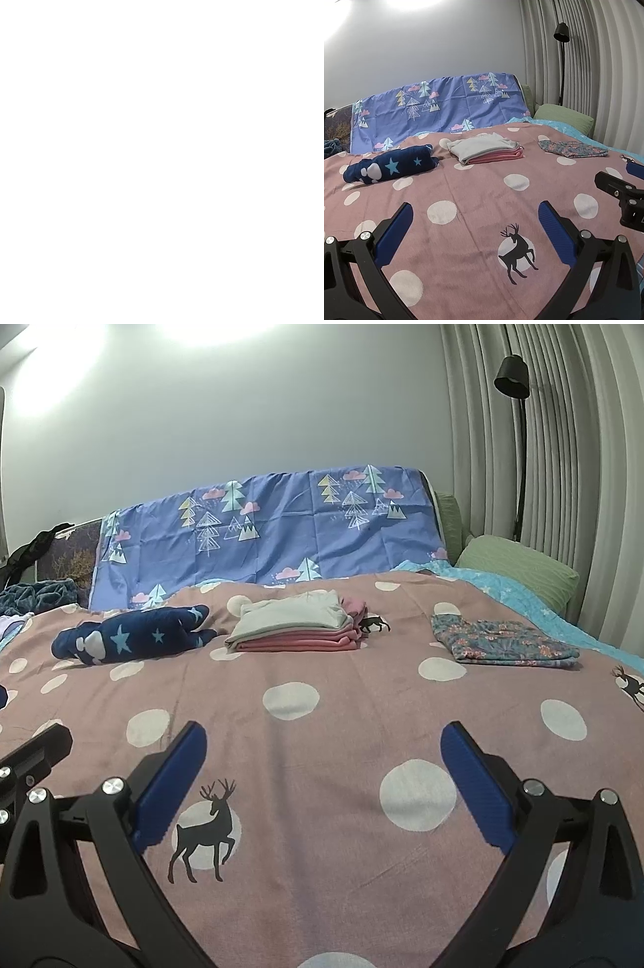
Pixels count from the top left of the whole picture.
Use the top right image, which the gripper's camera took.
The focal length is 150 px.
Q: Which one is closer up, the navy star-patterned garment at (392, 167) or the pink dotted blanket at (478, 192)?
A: The pink dotted blanket is the nearer one.
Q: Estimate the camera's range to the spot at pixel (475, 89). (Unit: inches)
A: Approximately 45.2 inches.
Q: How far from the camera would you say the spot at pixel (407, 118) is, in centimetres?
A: Roughly 98.0 centimetres.
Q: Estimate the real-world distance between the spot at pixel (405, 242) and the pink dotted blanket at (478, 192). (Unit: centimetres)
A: That's roughly 20.2 centimetres.
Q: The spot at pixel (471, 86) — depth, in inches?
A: About 44.9 inches.
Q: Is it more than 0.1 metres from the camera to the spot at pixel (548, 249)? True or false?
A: True.
